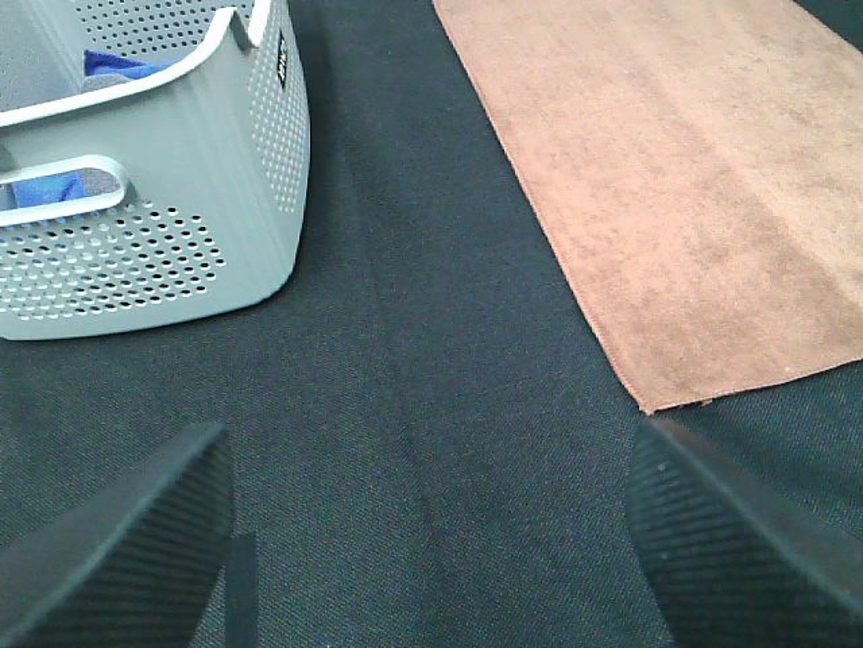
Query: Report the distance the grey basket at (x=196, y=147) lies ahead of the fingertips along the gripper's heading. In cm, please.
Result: About 27 cm.
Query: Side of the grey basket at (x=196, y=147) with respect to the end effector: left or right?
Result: Should be left.
